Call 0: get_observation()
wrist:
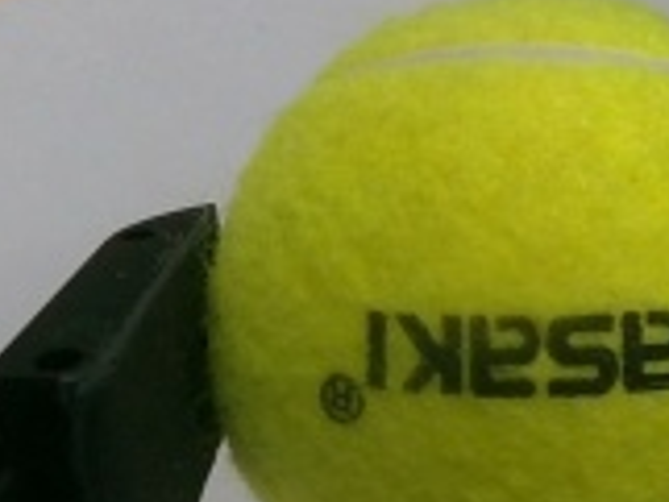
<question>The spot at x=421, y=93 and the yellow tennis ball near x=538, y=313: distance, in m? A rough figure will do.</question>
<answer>0.02 m</answer>
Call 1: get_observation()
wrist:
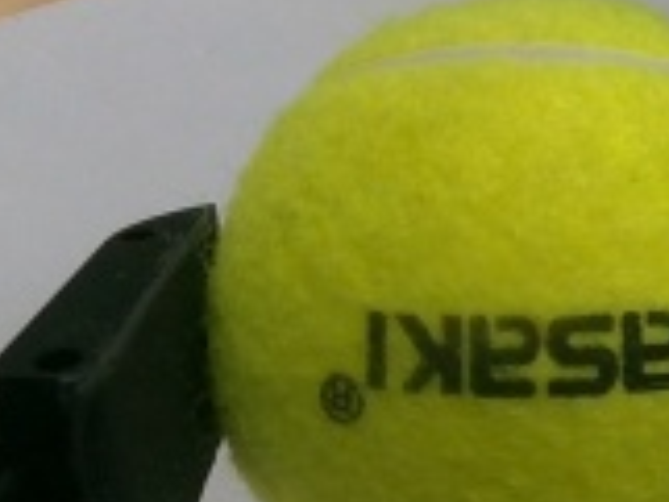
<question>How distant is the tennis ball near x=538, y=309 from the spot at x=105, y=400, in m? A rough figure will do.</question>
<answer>0.03 m</answer>
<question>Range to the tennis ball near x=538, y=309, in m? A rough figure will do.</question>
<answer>0.06 m</answer>
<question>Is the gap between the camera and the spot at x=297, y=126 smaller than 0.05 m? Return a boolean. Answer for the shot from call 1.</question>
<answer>False</answer>
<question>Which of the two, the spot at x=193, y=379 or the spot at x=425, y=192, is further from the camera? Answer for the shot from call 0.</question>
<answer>The spot at x=193, y=379</answer>
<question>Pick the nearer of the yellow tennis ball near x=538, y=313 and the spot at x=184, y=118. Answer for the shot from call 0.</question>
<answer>The yellow tennis ball near x=538, y=313</answer>
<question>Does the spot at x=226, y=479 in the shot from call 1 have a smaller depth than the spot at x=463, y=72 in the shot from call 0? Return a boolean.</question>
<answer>False</answer>
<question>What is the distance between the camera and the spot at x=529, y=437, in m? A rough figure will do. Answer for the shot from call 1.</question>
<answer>0.06 m</answer>
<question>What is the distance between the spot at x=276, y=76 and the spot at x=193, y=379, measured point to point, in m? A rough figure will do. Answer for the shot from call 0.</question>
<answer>0.21 m</answer>
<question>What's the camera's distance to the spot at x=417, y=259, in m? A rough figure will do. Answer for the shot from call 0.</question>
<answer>0.06 m</answer>
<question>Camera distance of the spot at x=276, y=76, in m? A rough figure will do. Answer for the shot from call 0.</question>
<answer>0.29 m</answer>
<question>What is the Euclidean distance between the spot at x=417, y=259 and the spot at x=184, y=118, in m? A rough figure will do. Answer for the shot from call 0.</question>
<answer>0.22 m</answer>
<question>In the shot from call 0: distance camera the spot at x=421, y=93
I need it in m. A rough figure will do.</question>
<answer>0.07 m</answer>
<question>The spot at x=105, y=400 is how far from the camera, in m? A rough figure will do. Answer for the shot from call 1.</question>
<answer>0.07 m</answer>
